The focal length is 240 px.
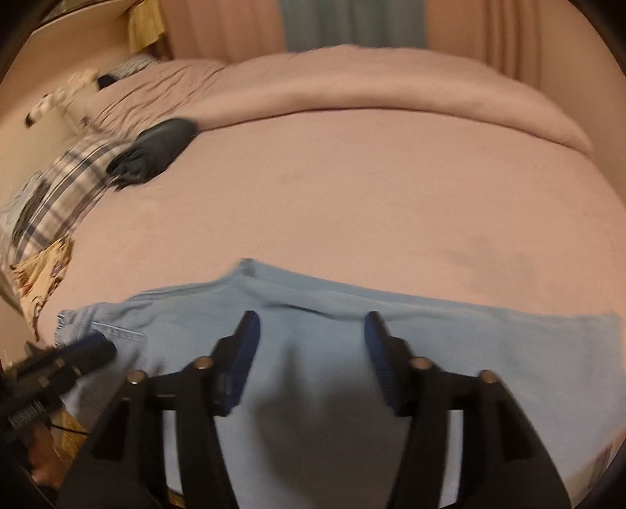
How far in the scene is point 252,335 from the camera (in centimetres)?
10.6

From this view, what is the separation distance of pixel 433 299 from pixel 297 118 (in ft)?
1.658

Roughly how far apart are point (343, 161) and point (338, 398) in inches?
12.45

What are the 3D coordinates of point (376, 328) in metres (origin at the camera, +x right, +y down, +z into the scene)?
(0.027, 0.031, 0.099)

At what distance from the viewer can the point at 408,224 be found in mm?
246

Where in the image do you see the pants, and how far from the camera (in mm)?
[313,325], 190 mm

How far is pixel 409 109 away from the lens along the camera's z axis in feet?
1.495

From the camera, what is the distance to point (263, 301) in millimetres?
208

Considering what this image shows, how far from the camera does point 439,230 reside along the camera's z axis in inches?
9.22

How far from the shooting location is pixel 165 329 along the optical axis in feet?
0.662

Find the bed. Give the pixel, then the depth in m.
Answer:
(351, 188), 0.301 m

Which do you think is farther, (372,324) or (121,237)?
(121,237)

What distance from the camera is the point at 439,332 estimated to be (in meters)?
0.166

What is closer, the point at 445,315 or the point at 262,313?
the point at 445,315

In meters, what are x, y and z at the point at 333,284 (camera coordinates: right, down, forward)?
(0.017, 0.022, 0.201)

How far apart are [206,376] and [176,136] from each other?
2.112ft

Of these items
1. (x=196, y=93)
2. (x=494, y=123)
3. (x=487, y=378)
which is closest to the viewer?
(x=487, y=378)

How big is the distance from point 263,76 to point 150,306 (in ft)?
2.979

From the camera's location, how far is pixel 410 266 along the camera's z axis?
21.4 cm
